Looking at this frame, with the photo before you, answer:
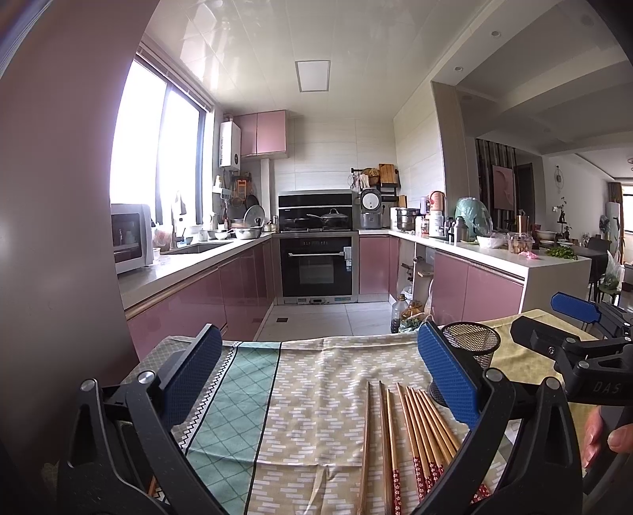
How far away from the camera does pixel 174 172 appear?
1.770 m

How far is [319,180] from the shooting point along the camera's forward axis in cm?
295.8

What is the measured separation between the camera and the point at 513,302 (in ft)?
2.288

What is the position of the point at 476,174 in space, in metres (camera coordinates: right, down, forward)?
(2.305, -1.191, 2.897)

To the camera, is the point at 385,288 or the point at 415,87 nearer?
the point at 415,87

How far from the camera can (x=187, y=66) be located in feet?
4.426

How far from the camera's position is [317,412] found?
27.4cm

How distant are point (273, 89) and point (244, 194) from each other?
4.281 ft

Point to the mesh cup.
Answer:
(475,345)

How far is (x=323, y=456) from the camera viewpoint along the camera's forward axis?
0.198 meters

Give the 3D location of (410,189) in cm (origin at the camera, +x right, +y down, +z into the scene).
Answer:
(103.5, -75.5, 258.4)

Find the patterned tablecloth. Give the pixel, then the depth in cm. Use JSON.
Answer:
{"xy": [309, 396], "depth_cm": 30.6}

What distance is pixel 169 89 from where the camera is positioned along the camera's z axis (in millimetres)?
1379

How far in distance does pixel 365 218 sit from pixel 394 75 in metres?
1.580

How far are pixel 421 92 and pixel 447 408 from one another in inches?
100.53

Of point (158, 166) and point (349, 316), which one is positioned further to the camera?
point (349, 316)

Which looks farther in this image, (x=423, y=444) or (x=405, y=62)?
(x=405, y=62)

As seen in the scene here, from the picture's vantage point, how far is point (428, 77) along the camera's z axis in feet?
5.354

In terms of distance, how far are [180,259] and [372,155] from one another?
2662mm
